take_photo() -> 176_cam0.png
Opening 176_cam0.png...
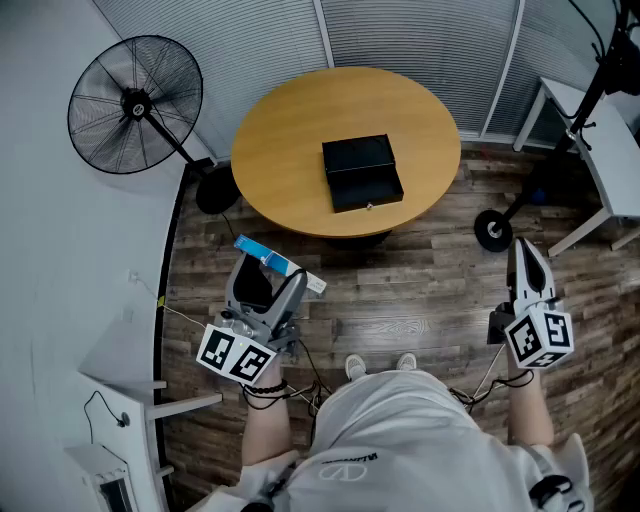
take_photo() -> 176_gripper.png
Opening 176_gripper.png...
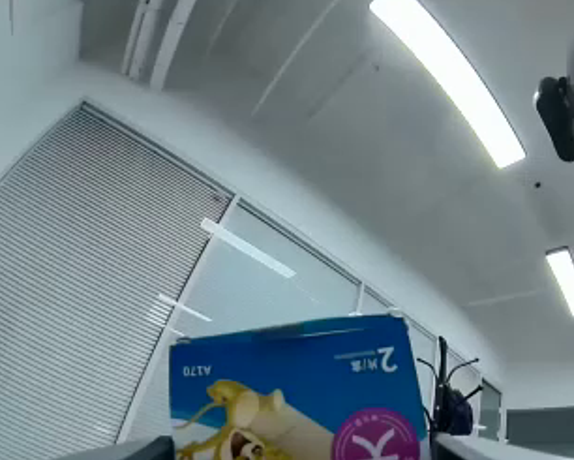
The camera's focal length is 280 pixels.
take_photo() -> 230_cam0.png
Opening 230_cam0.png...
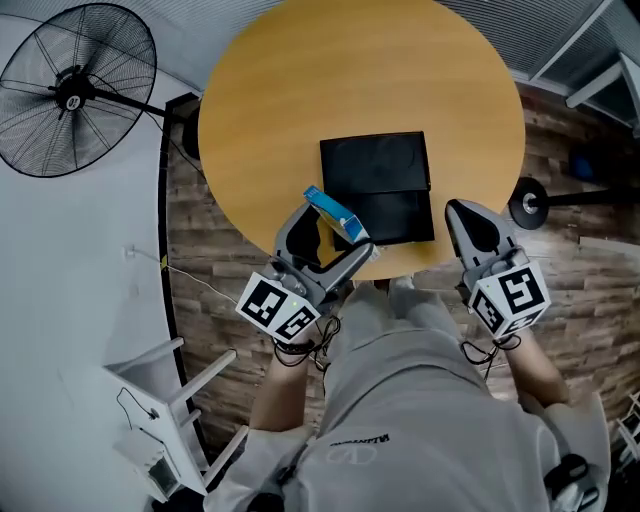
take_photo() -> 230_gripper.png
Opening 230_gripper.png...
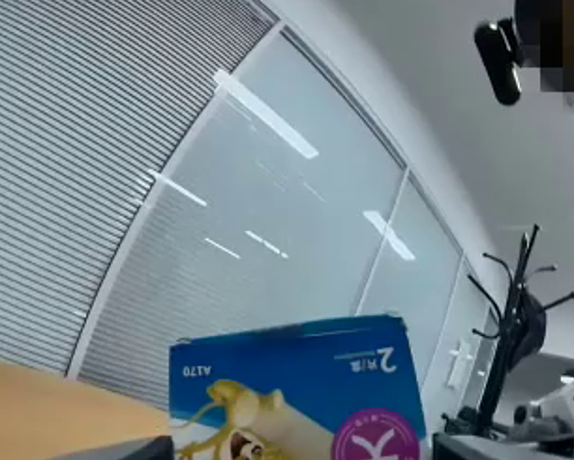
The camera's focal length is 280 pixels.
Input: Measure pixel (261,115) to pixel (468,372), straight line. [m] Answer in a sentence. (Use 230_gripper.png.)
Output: The vector from pixel (261,115) to pixel (468,372) has a length of 2.99m.
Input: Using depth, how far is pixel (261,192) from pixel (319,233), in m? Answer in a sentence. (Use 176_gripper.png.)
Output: Taking depth into account, pixel (261,192) and pixel (319,233) are 0.49m apart.
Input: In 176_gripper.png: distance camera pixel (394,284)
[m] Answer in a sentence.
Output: Seen from the camera, pixel (394,284) lies at a depth of 2.27m.
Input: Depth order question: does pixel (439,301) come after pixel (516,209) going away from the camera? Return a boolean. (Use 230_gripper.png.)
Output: False
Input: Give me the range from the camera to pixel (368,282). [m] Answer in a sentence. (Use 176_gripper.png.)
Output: The depth of pixel (368,282) is 2.05m.
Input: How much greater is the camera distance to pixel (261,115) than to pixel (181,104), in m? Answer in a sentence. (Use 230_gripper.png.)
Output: The distance from the camera to pixel (261,115) exceeds that to pixel (181,104) by 0.19m.
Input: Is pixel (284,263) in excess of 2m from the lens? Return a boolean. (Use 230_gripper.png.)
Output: False
